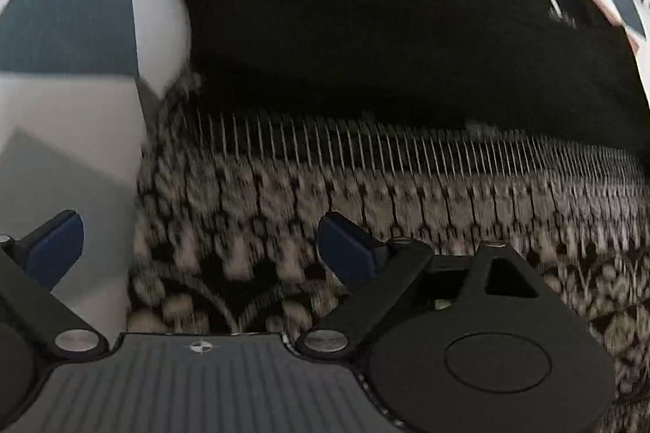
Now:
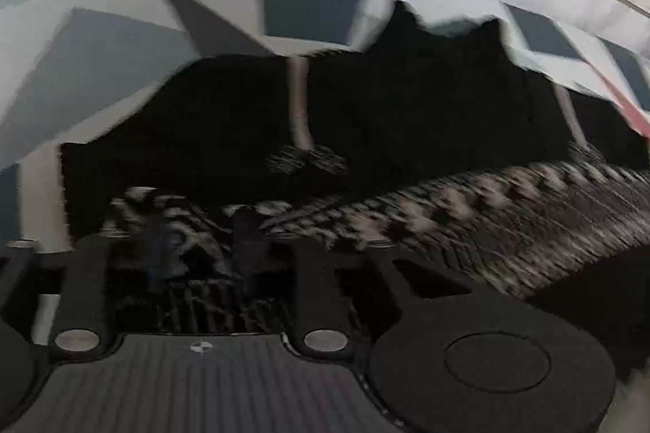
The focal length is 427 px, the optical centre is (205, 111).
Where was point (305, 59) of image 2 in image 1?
out of view
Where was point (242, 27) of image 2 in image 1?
out of view
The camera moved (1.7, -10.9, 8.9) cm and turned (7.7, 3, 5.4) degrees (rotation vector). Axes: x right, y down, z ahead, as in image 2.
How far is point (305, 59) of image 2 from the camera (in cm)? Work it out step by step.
Same point in image 1: out of view, so can't triangulate
Depth by eye ≈ 25.4 cm
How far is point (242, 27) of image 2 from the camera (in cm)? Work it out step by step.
Same point in image 1: out of view, so can't triangulate
Depth by eye ≈ 29.3 cm
